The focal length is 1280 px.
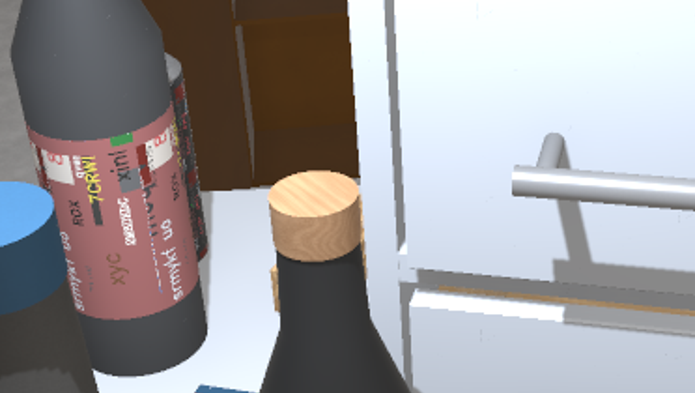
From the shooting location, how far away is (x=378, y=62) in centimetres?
48.5

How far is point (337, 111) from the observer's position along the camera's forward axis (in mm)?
2407

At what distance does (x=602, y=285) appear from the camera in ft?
1.621

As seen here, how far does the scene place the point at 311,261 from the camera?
0.420 meters

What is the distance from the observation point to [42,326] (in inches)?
11.50

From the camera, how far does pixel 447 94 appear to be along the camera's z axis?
0.470 meters

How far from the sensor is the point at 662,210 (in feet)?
1.543
